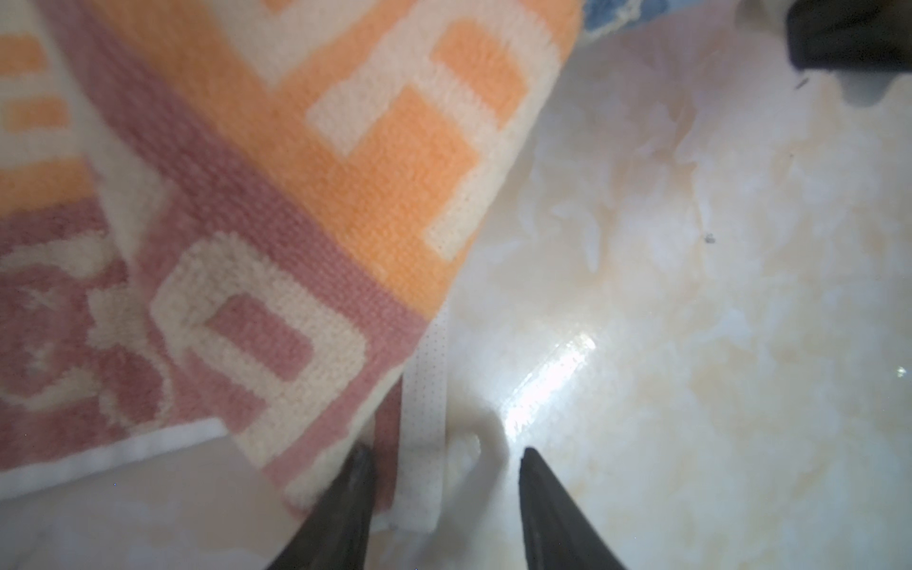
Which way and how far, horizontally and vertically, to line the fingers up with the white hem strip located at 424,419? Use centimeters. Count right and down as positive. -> [-0.5, -1.2]
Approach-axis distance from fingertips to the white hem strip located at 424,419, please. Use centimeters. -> 0.7
